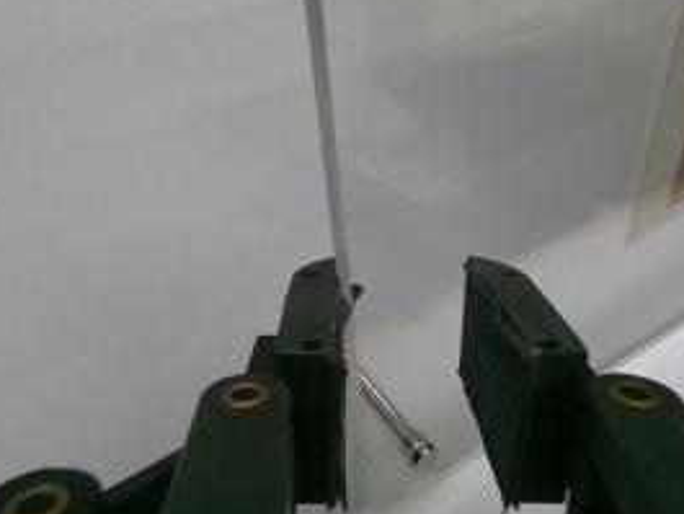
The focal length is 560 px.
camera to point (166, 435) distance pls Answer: The depth is 15 centimeters.
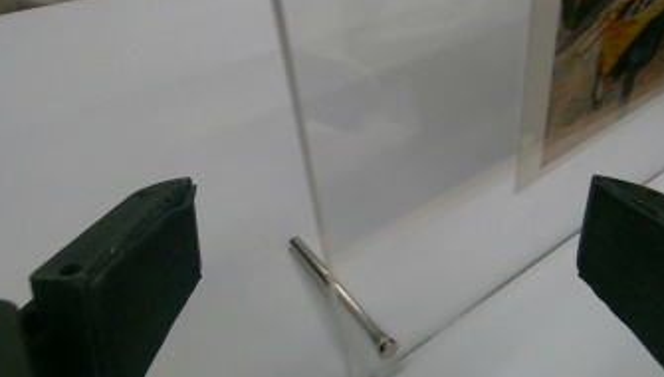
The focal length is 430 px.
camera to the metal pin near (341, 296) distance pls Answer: The depth is 18 centimeters.
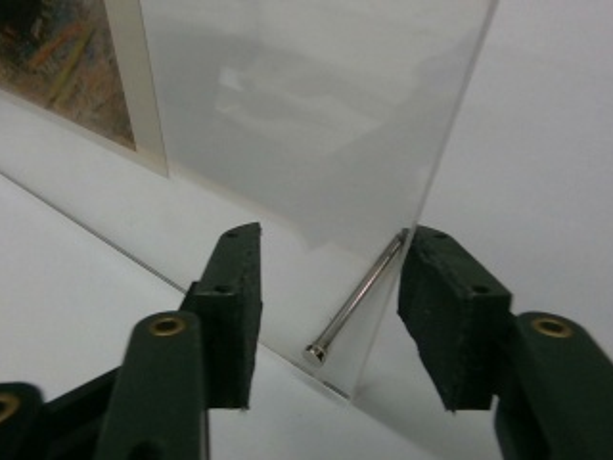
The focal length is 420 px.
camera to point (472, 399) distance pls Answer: The depth is 7 centimeters.
